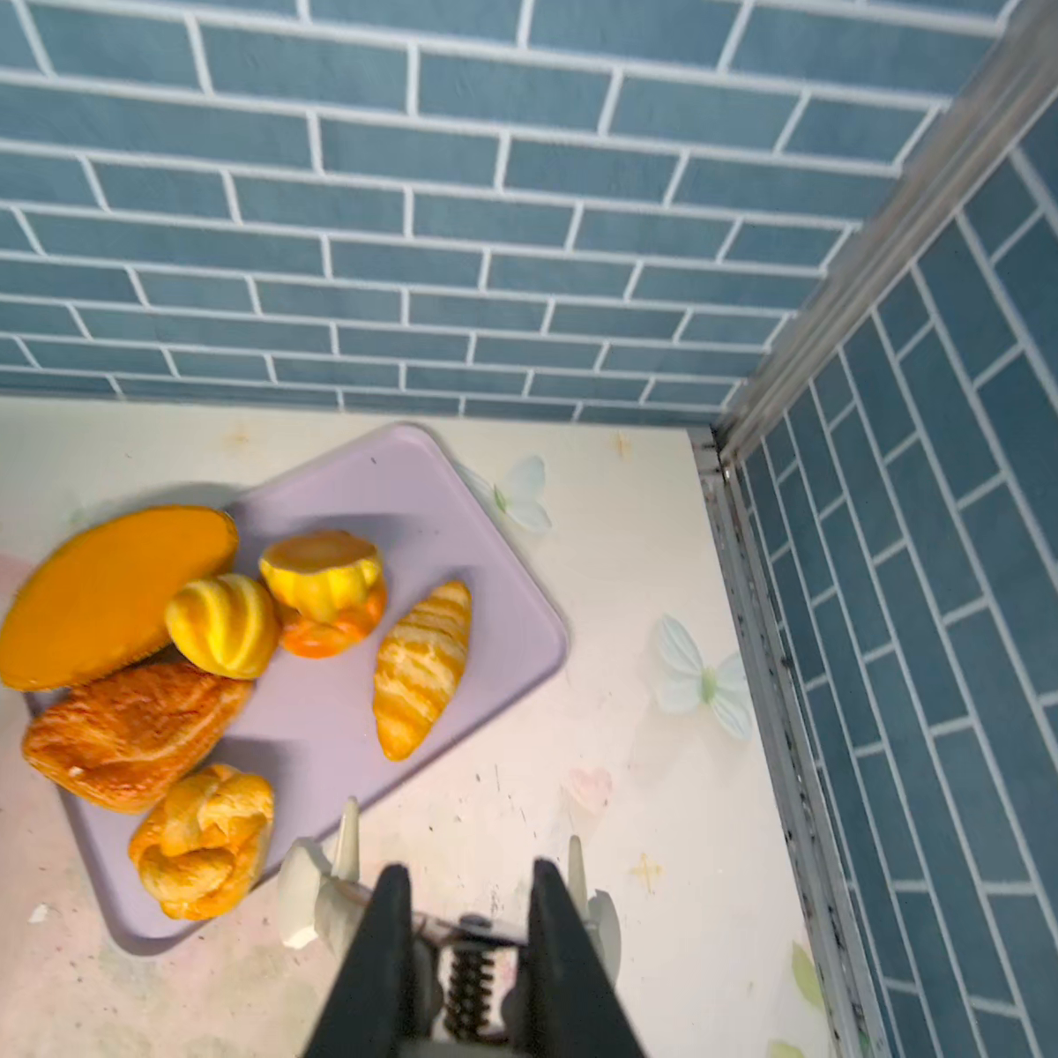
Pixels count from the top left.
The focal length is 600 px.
What's the striped croissant at <421, 668>'s width in inches? Leave out the unit.
2.6
Which one's further back, the metal rail at <783, 697> or the striped croissant at <421, 668>?
metal rail
